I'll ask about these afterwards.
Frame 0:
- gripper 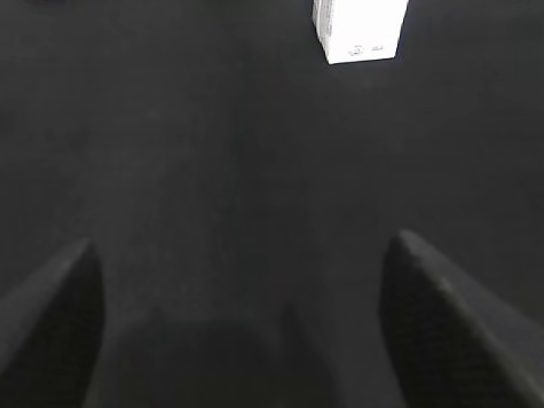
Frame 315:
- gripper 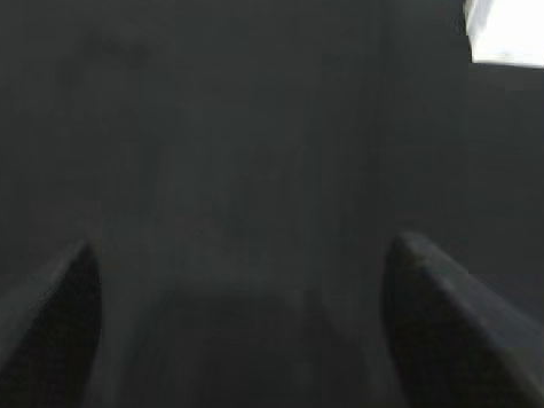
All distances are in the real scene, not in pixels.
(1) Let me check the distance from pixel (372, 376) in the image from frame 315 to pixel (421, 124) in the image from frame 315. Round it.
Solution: It comes to 6 in.
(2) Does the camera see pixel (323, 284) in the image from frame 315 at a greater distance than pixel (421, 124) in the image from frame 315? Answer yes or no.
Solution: no
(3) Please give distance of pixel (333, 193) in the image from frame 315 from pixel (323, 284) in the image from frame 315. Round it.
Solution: Roughly 2 in.
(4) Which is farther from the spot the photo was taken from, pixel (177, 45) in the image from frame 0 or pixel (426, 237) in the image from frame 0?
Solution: I think pixel (177, 45) in the image from frame 0.
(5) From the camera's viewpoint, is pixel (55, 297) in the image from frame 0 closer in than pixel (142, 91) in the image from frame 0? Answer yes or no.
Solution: yes
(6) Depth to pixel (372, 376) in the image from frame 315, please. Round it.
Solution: I'd say 10 in.
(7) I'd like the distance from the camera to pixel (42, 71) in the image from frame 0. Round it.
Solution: 14 in from the camera.
